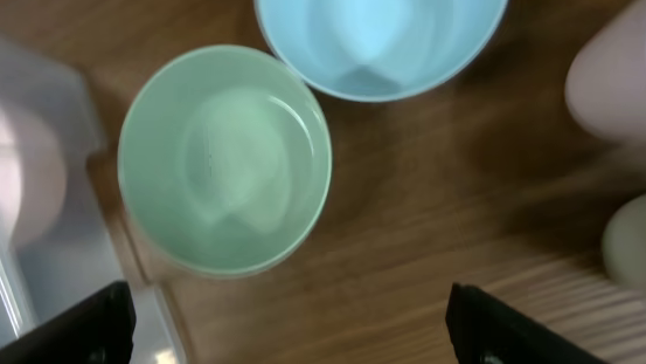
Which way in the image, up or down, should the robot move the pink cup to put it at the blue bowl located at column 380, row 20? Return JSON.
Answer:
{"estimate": "up"}
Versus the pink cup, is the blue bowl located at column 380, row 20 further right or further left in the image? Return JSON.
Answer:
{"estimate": "left"}
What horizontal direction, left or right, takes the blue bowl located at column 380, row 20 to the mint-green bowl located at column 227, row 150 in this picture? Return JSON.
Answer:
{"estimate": "left"}
